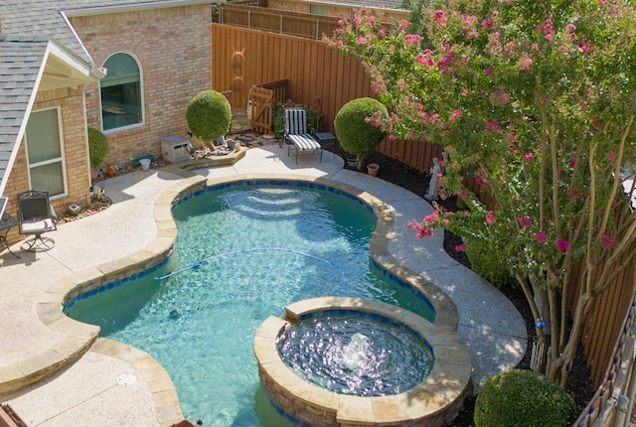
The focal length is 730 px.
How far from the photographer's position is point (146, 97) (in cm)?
1719

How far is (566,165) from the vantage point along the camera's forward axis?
9.38 meters

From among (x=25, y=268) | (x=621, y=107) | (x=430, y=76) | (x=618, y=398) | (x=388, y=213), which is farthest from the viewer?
(x=388, y=213)

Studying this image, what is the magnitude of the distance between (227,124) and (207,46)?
2094 millimetres

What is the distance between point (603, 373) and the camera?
909 centimetres

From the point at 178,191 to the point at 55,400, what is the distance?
7076mm

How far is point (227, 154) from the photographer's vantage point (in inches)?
711

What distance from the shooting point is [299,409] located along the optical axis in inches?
367

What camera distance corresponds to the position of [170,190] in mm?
15781

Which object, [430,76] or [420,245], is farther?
[420,245]

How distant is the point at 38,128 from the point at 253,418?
24.7 ft

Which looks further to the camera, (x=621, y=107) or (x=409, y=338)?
(x=409, y=338)

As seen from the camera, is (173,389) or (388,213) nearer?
(173,389)

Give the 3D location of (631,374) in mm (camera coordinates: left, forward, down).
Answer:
(-2975, 6965, 1533)

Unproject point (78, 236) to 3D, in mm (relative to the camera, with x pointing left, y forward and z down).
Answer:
(4417, 13508, 430)

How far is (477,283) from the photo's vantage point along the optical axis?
12641mm

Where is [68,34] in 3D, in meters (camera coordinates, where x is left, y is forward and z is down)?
(4.95, 14.54, -3.55)

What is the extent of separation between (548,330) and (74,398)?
672cm

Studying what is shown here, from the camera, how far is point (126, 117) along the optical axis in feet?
56.1

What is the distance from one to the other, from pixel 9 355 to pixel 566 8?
27.2ft

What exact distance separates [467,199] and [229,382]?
4.13 metres

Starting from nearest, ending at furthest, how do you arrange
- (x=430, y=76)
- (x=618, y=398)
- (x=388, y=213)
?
(x=618, y=398) → (x=430, y=76) → (x=388, y=213)

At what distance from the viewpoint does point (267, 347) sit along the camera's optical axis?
401 inches
